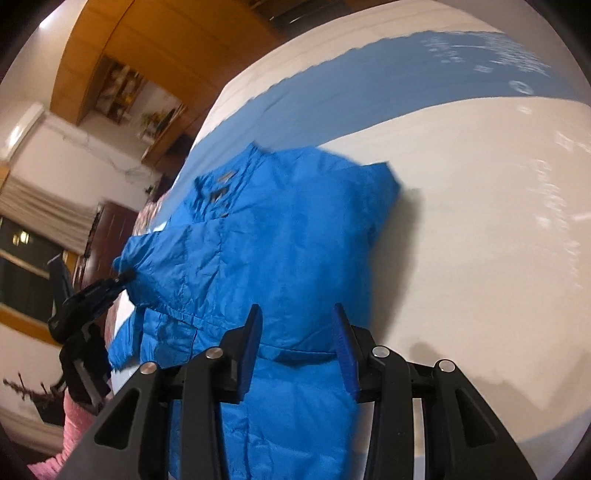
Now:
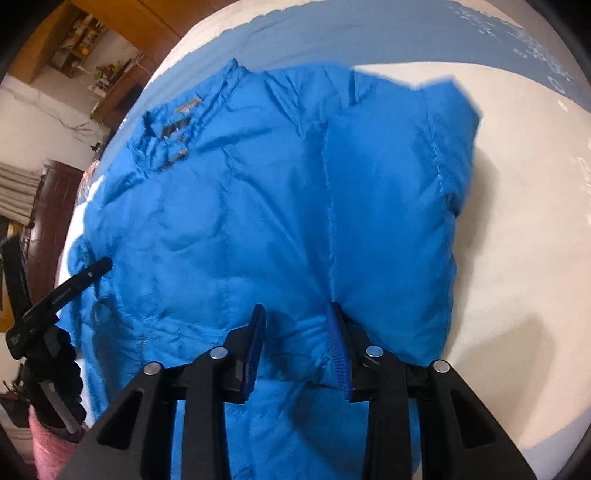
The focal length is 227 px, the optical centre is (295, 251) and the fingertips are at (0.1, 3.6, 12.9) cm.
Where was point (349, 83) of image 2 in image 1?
[318, 163]
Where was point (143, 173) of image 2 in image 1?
[198, 226]
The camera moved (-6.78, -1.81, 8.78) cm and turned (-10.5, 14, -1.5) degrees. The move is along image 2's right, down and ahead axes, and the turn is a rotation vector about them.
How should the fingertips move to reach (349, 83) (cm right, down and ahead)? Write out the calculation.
In image 1: (318, 163)
Lens distortion: too large to triangulate
Estimated depth ~ 12.9 cm
Right of the camera ~ 3.9 cm
Down from the camera ~ -12.3 cm
From the fingertips = (right, down, depth) - fingertips = (3.9, -12.3, 12.9) - (0.1, 3.6, 12.9) = (3.8, -15.9, 0.0) cm
Between the fingers? no
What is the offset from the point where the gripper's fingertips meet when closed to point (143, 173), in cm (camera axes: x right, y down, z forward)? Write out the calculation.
In image 1: (198, 226)
Lens distortion: too large to triangulate
Estimated depth ~ 21.2 cm
Right of the camera ~ -17.9 cm
Down from the camera ~ -9.2 cm
From the fingertips = (right, down, depth) - fingertips = (-17.9, -9.2, 21.2) - (0.1, 3.6, 12.9) = (-18.0, -12.8, 8.3) cm
Between the fingers? no
